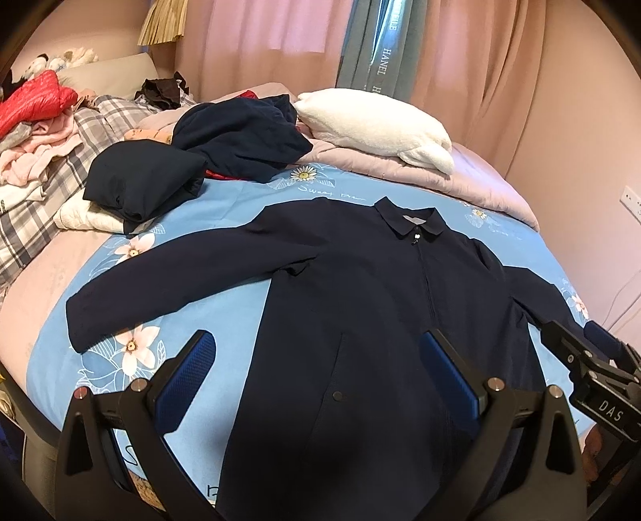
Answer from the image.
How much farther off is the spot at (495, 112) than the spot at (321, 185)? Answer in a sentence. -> The spot at (495, 112) is more remote from the camera than the spot at (321, 185) by 40.0 centimeters.
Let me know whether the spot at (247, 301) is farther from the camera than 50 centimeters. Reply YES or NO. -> NO
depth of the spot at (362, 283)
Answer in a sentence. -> From where the picture was taken, the spot at (362, 283) is about 38.7 centimeters away.
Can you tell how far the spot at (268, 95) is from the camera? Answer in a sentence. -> The distance from the camera to the spot at (268, 95) is 101.9 centimeters.
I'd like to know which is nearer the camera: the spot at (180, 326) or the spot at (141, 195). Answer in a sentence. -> Depth-wise, of the spot at (180, 326) and the spot at (141, 195), the nearer is the spot at (180, 326).
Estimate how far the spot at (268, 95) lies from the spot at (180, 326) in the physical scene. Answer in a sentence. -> A string stretched from the spot at (180, 326) to the spot at (268, 95) would measure 118.2 centimeters.
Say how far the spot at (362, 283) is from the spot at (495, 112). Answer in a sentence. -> The Euclidean distance from the spot at (362, 283) to the spot at (495, 112) measures 156.2 centimeters.
